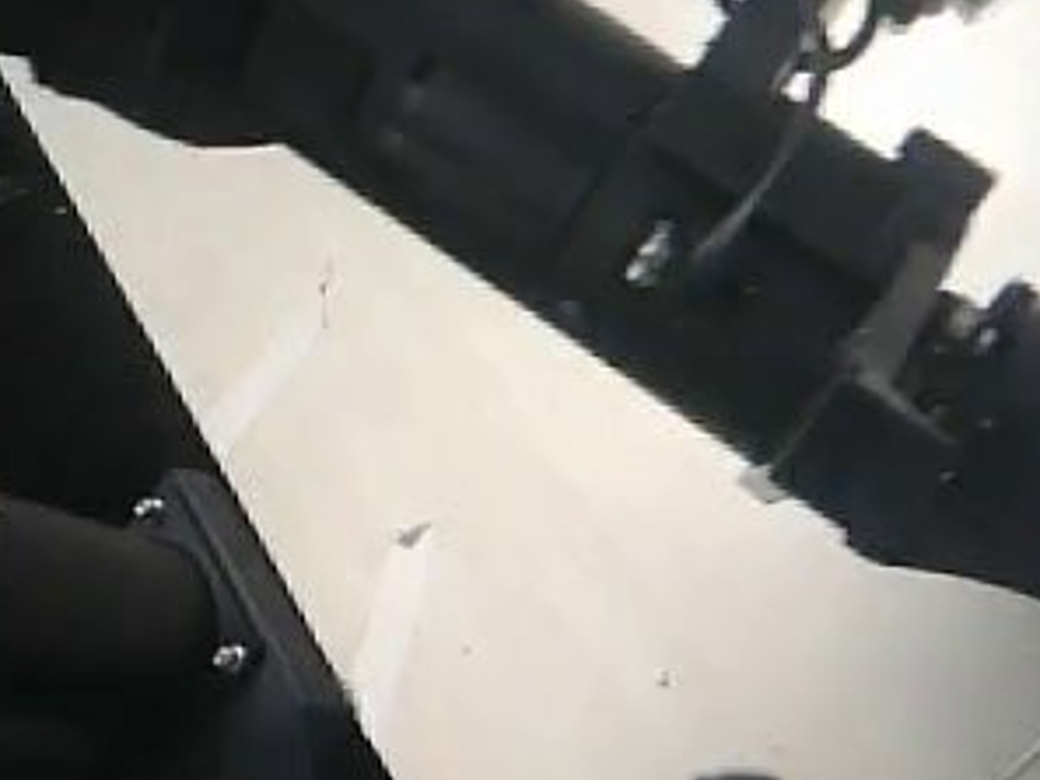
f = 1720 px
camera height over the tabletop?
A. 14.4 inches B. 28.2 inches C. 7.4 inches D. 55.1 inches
A
